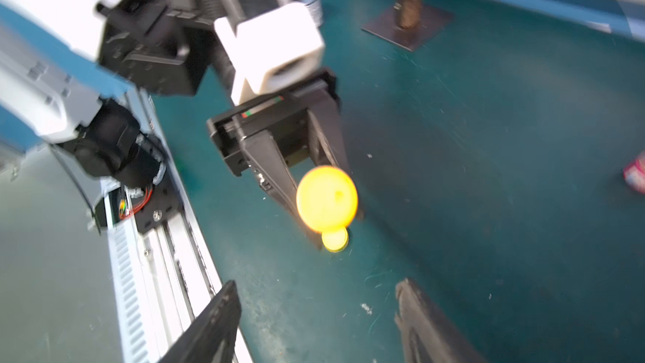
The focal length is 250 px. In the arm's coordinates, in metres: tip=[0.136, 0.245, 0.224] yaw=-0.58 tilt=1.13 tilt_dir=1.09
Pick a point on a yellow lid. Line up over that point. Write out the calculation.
Yellow lid: at (326, 193)
Going straight down, the gripper lands at: (355, 339)
Offset right in the picture ≈ 0.004 m
Offset up in the picture ≈ 0.049 m
Picture right, in the arm's axes = (cos(yaw), sin(yaw)) = (cos(-0.58), sin(-0.58)) = (0.836, -0.548)
Picture up, in the arm's axes = (-sin(yaw), cos(yaw)) = (0.548, 0.836)
Move = offset right · picture right + offset up · picture up = 0.004 · (0.836, -0.548) + 0.049 · (0.548, 0.836) = (0.030, 0.039) m
Goal = tip + move = (0.136, 0.245) + (0.030, 0.039) = (0.166, 0.284) m
Distance to move = √(0.030² + 0.039²) = 0.049 m
Lined up before moving (within 0.02 m)? 0.049 ≥ 0.02, so no
